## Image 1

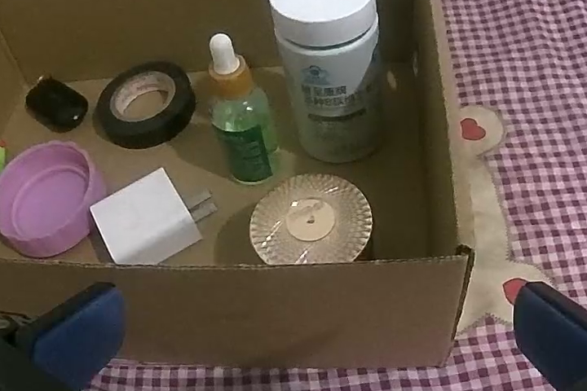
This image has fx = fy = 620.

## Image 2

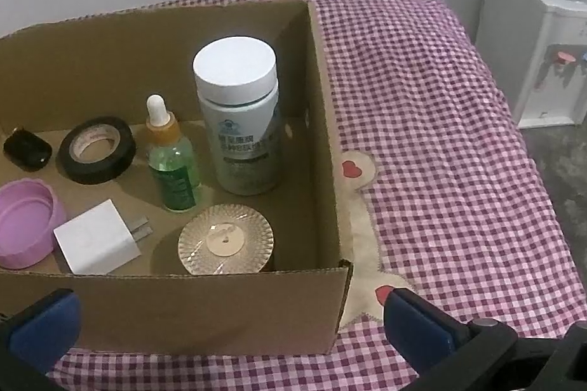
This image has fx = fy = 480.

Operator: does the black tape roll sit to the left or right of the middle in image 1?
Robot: Left
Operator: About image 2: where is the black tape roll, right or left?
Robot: Left
